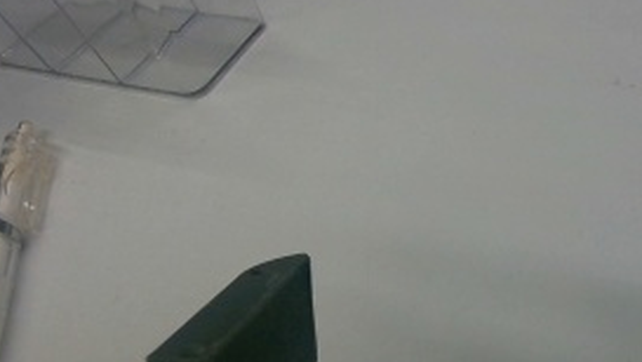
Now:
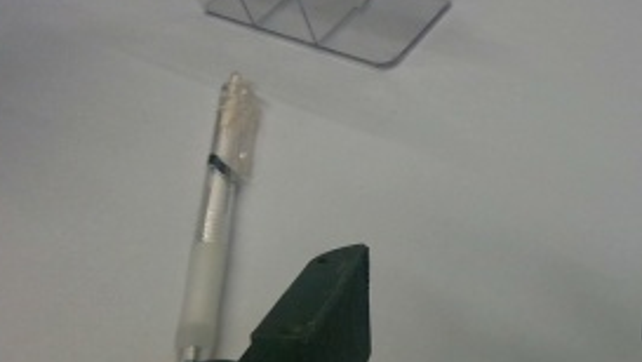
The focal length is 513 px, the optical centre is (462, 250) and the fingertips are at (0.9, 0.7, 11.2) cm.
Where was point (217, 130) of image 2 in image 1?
out of view
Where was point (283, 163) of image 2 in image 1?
[77, 210]
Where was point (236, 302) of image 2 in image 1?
out of view
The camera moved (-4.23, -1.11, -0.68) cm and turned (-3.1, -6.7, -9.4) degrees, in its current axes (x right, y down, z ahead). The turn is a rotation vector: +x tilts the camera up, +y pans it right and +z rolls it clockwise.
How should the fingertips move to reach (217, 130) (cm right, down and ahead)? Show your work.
In image 1: out of view, so can't triangulate
Estimated depth ≈ 21.5 cm
Right of the camera = (x − centre x) × depth / focal length = (217 − 462) × 21.5 / 513 = -10.3 cm
Down from the camera = (y − centre y) × depth / focal length = (130 − 250) × 21.5 / 513 = -5.0 cm
From the fingertips = (right, down, depth) − fingertips = (-10.3, -5.0, 21.5) − (0.9, 0.7, 11.2) = (-11.2, -5.7, 10.3) cm
Would closing now pinch that exact spot? no
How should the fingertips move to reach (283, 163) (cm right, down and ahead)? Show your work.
In image 1: (77, 210)
Lens distortion: small
Corrected for the turn = (77, 210) rotated by (3.1, 6.7, 9.4) degrees = (173, 132)
Shift in x = 173 − 283 = -110 px
Pixels from centre = 173 − 462 = -289 px
Depth = (focal length × move right − pixels from centre × move ahead) / shift = (513 × (-4.23) − (-289) × (-0.68)) / (-110) = (-2169.99 − 196.52) / (-110) = -2366.51 / (-110) = 21.5 cm
Right of the camera = (x − centre x) × depth / focal length = (283 − 462) × 21.5 / 513 = -7.5 cm
Down from the camera = (y − centre y) × depth / focal length = (163 − 250) × 21.5 / 513 = -3.6 cm
From the fingertips = (right, down, depth) − fingertips = (-7.5, -3.6, 21.5) − (0.9, 0.7, 11.2) = (-8.4, -4.3, 10.3) cm
Would closing now pinch that exact spot? no
